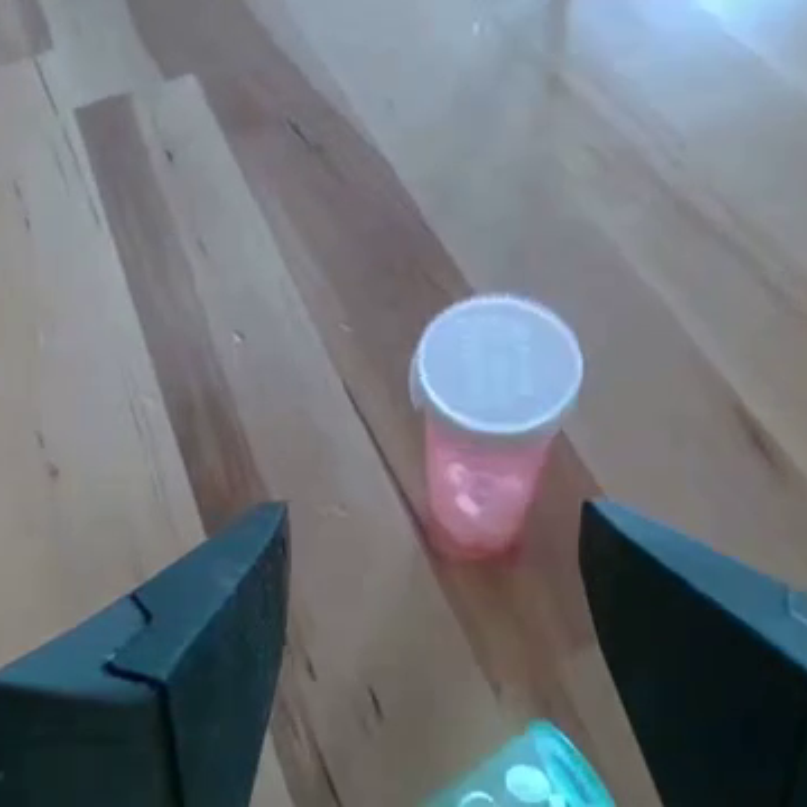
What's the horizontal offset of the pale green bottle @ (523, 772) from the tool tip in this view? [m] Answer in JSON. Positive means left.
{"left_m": -0.015}
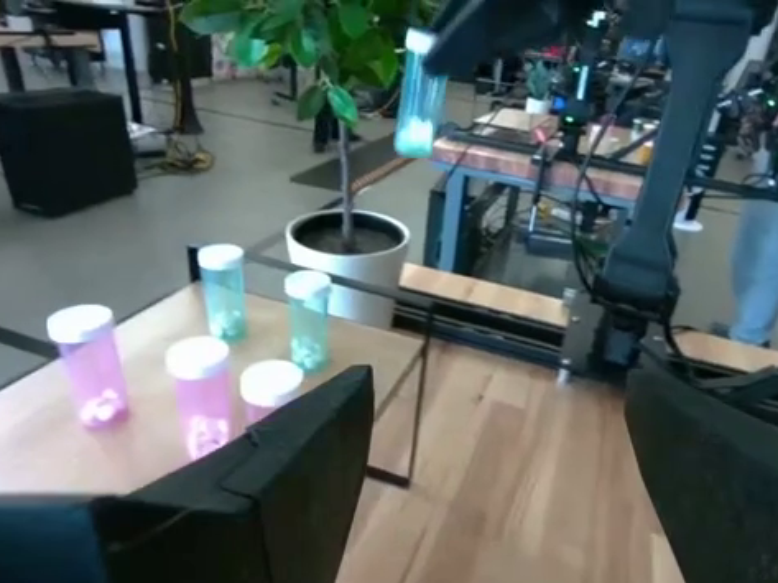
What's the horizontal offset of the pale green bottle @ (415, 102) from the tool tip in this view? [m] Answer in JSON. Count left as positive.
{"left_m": 0.039}
